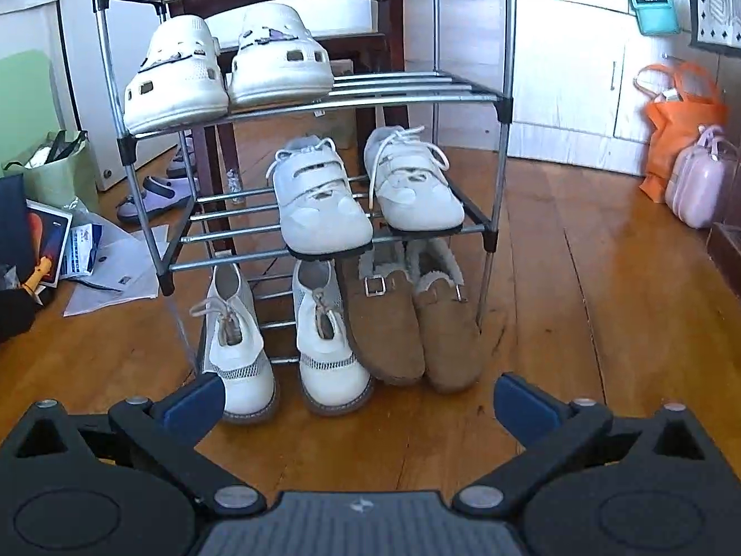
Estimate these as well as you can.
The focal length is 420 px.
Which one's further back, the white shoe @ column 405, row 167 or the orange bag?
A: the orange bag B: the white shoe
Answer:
A: the orange bag
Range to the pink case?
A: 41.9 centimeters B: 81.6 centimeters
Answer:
B: 81.6 centimeters
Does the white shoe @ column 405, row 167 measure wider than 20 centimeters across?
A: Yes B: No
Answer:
B: No
